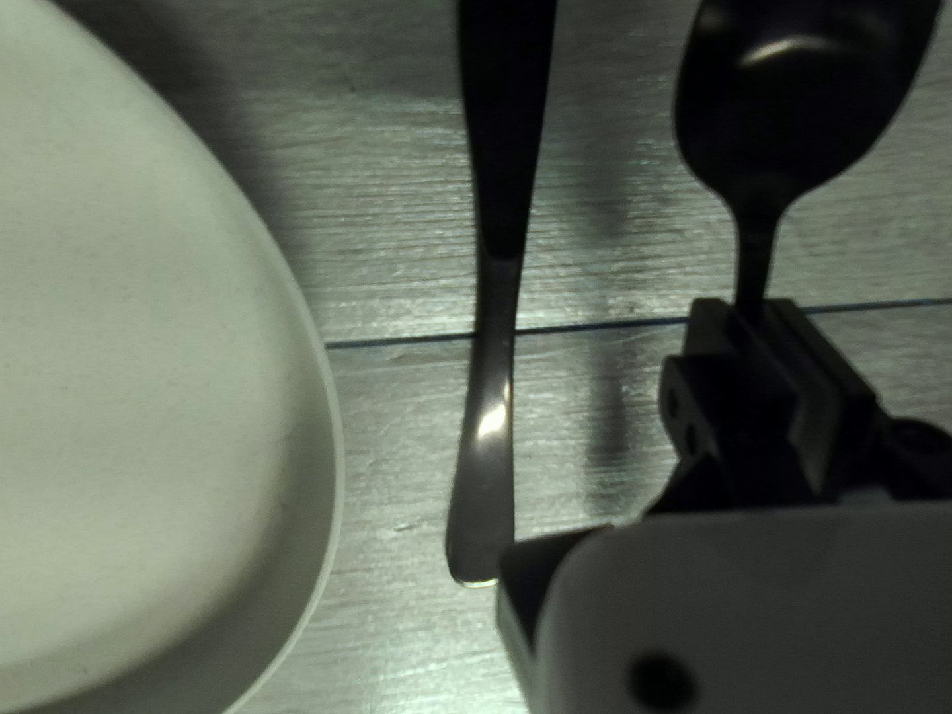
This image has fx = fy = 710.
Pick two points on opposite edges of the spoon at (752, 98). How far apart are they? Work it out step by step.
Real size: about 3.9 cm
Endpoints: (685, 54), (851, 165)
Apparent size = sqrt((851 - 685)^2 + (165 - 54)^2) = 200 px
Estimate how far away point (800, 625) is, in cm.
7.1
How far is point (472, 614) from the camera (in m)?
0.241
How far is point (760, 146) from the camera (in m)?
0.134
